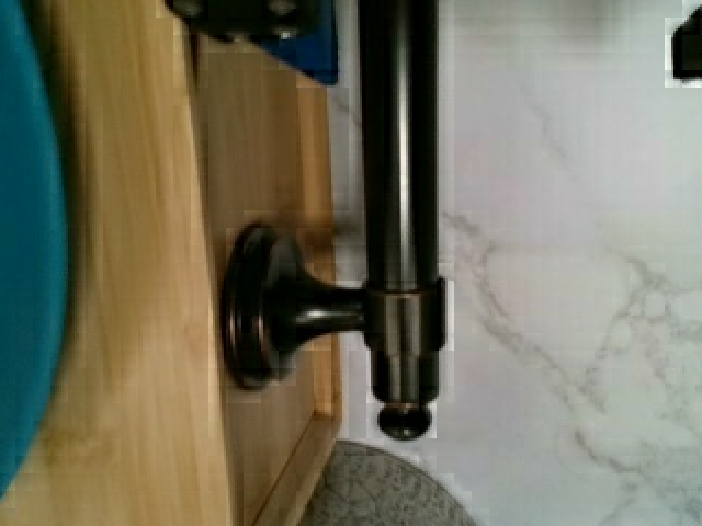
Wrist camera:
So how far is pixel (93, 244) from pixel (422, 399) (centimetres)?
around 10 centimetres
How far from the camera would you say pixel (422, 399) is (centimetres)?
around 20 centimetres
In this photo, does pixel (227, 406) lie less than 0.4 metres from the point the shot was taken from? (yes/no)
yes
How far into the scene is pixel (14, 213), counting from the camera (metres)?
around 0.15 metres
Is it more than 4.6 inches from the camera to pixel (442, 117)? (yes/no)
yes
